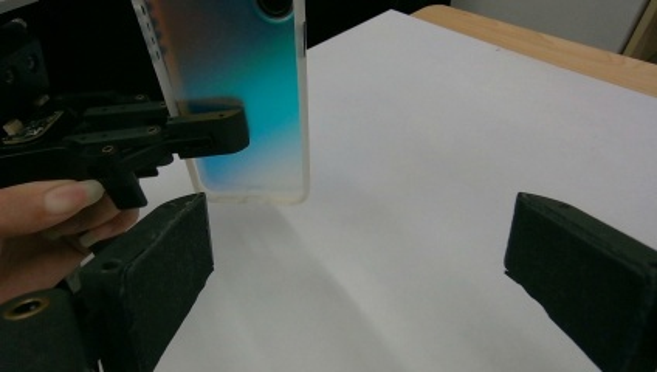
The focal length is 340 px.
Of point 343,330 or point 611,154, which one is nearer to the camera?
point 343,330

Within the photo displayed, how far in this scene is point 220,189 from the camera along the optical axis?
0.717 feet

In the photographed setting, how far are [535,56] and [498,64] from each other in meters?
0.073

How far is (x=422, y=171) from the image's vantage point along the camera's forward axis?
0.296 m

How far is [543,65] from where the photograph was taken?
373mm

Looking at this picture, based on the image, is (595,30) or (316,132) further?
(595,30)

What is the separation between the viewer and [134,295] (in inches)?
2.42

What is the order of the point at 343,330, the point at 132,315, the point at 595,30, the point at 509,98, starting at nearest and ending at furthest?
the point at 132,315 → the point at 343,330 → the point at 509,98 → the point at 595,30

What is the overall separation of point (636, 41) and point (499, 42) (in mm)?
1104

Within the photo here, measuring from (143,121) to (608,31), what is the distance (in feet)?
5.060

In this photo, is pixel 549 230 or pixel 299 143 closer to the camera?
pixel 549 230

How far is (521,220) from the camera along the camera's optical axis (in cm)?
7.5

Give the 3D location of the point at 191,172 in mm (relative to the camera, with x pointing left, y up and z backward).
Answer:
(87, 8, -214)

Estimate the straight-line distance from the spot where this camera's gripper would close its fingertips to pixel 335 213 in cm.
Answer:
16.9

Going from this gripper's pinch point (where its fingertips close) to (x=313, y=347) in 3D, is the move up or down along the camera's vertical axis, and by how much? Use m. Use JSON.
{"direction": "down", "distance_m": 0.096}

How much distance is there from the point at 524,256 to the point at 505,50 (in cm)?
41.4

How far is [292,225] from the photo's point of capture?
27.8cm

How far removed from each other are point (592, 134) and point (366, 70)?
0.807 ft

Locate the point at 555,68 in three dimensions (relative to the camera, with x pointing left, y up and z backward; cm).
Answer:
(-25.0, 12.7, -36.5)

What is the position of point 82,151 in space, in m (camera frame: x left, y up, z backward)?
(0.117, 0.016, -0.160)

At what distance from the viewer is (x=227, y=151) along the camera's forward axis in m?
0.185

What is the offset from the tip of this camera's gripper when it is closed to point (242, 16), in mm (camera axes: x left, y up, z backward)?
(47, 83, -39)

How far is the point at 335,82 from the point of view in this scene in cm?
41.4

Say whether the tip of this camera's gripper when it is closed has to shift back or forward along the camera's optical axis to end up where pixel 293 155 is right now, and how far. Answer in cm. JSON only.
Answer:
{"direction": "forward", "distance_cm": 8.6}

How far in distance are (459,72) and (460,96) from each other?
4.9 cm

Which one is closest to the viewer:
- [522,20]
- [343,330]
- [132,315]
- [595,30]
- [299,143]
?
[132,315]

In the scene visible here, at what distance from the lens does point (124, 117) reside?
0.634ft
